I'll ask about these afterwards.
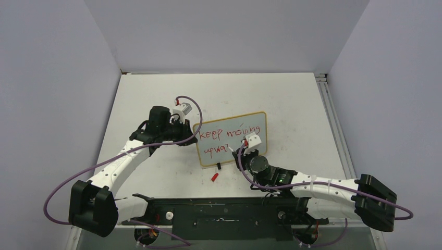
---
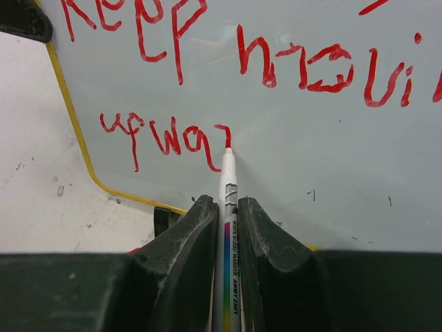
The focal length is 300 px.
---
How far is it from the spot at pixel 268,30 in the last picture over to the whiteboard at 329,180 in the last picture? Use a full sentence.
Measured point to point, the spot at pixel 268,30 in the last picture and the whiteboard at 329,180 in the last picture are 9.5 cm apart.
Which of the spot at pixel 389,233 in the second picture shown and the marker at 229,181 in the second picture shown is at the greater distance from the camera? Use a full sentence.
Between the spot at pixel 389,233 in the second picture shown and the marker at 229,181 in the second picture shown, the greater distance from the camera belongs to the spot at pixel 389,233 in the second picture shown.
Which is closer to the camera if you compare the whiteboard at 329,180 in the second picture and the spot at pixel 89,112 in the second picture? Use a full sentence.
In the depth comparison of the whiteboard at 329,180 in the second picture and the spot at pixel 89,112 in the second picture, the closer one is the whiteboard at 329,180 in the second picture.
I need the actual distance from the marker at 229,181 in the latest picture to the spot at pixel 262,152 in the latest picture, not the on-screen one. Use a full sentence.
The spot at pixel 262,152 in the latest picture lies at a distance from the marker at 229,181 in the latest picture of about 4.0 cm.
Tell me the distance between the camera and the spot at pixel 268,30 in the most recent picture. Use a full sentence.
Measured from the camera, the spot at pixel 268,30 in the most recent picture is 14.4 cm away.
